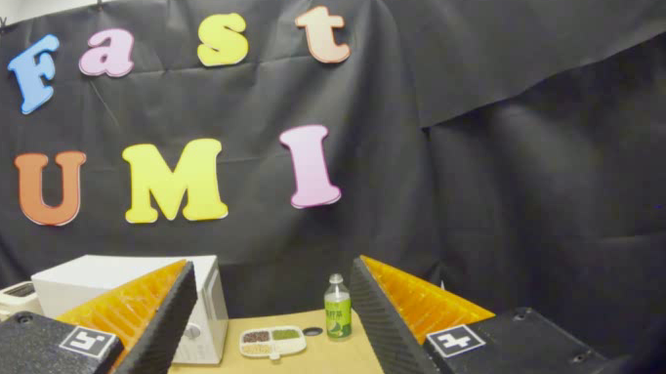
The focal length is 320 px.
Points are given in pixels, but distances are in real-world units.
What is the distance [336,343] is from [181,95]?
1032mm

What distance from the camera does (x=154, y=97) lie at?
94.2 centimetres

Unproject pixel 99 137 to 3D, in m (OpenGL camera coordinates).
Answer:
(-0.827, 0.177, -0.872)

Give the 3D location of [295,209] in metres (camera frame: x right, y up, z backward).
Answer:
(-0.123, -0.086, -1.035)

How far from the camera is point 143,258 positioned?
0.819 meters

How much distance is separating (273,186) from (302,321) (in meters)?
0.510

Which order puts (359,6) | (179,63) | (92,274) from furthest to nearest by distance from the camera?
(359,6) > (179,63) > (92,274)

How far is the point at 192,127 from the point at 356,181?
2.010ft

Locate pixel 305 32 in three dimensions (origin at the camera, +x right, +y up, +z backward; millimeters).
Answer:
(-85, 678, -1079)

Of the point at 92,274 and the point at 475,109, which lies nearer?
the point at 92,274

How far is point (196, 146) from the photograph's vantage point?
3.235ft

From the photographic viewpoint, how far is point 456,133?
3.056ft

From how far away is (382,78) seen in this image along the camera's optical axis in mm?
1118

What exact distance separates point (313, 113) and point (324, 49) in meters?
0.303

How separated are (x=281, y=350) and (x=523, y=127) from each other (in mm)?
852

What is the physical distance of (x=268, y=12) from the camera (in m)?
1.060

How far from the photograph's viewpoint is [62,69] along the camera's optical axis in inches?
31.13

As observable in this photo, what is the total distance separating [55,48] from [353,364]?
160.7 centimetres

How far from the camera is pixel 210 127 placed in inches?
39.43

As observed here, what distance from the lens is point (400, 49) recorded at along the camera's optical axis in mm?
1120

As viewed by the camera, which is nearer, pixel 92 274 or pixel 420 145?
pixel 92 274

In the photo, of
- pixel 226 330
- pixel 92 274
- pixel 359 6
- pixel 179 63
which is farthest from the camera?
pixel 359 6
